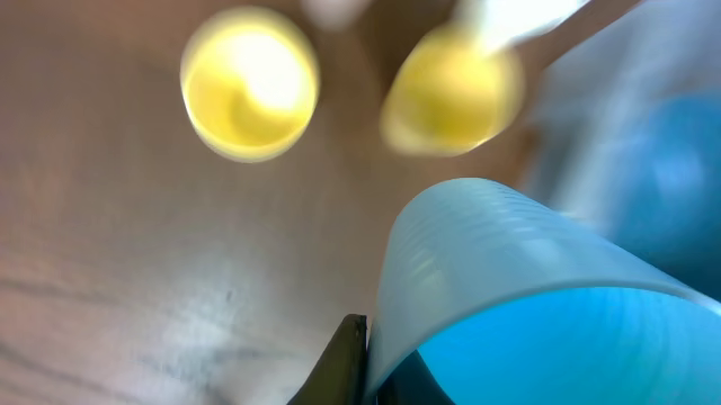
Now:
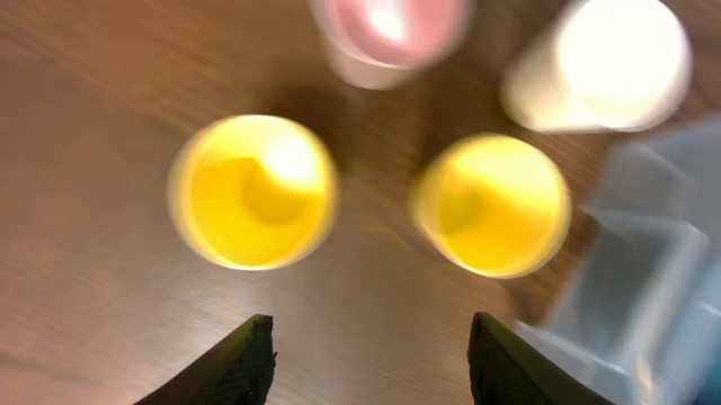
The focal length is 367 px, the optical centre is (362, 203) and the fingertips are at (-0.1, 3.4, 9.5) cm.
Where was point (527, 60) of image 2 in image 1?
out of view
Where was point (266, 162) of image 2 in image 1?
[251, 89]
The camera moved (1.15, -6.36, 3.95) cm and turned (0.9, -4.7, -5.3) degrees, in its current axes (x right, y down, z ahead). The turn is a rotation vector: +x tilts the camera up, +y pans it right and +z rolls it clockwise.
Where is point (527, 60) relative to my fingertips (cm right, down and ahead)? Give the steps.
In image 1: out of view, so can't triangulate
Depth ~ 25.0 cm
Right of the camera = (x - centre x) * depth / focal length = (527 - 362) * 25.0 / 367 = 11.2 cm
Down from the camera = (y - centre y) * depth / focal length = (60 - 203) * 25.0 / 367 = -9.7 cm
From the fingertips = (right, down, depth) - fingertips = (11.2, -9.7, 25.0) - (-0.1, 3.4, 9.5) = (11.3, -13.1, 15.5) cm
Between the fingers? no
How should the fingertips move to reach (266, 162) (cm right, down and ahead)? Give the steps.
In image 1: (251, 89)
Lens distortion: small
Without the rotation = (251, 89) rotated by (-0.9, 4.7, 5.3) degrees = (294, 89)
Disparity in y = 89 - 162 = -73 px
Pixels from centre = 89 - 203 = -114 px
Depth = (focal length * move down - pixels from centre * move ahead) / disparity = (367 * (-6.36) - (-114) * 3.95) / (-73) = (-2334.12 - (-450.3)) / (-73) = -1883.82 / (-73) = 25.8 cm
Right of the camera = (x - centre x) * depth / focal length = (266 - 362) * 25.8 / 367 = -6.7 cm
Down from the camera = (y - centre y) * depth / focal length = (162 - 203) * 25.8 / 367 = -2.9 cm
From the fingertips = (right, down, depth) - fingertips = (-6.7, -2.9, 25.8) - (-0.1, 3.4, 9.5) = (-6.6, -6.3, 16.3) cm
Between the fingers? no
